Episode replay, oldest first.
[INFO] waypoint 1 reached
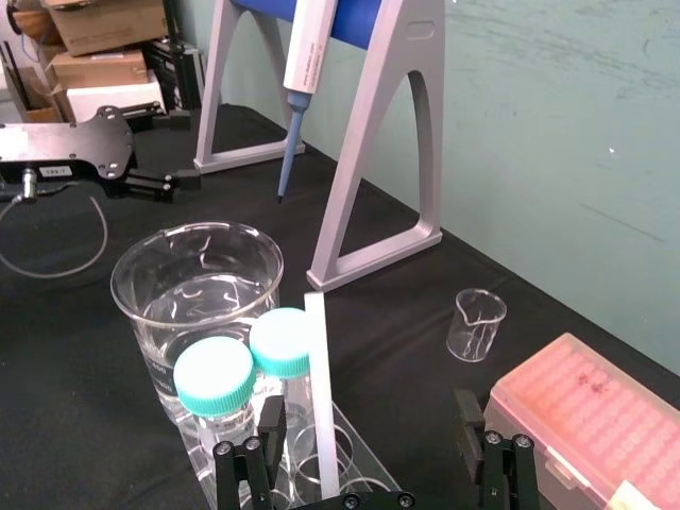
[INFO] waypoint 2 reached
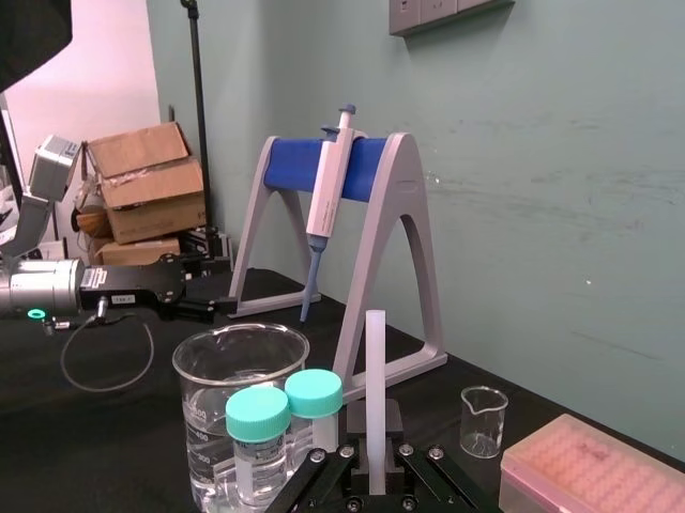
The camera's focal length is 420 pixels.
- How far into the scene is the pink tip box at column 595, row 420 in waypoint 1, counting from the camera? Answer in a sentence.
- The camera is separated from the pink tip box at column 595, row 420 in waypoint 1 by 253 millimetres.
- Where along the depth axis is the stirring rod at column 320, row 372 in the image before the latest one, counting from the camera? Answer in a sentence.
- The z-distance from the camera to the stirring rod at column 320, row 372 in the image before the latest one is 144 millimetres.
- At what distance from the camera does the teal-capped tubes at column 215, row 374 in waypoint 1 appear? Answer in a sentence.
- Judging by eye, the teal-capped tubes at column 215, row 374 in waypoint 1 is 178 millimetres from the camera.
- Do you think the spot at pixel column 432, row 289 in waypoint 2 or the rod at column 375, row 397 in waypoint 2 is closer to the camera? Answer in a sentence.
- Comparing the spot at pixel column 432, row 289 in waypoint 2 and the rod at column 375, row 397 in waypoint 2, the smaller distance from the camera belongs to the rod at column 375, row 397 in waypoint 2.
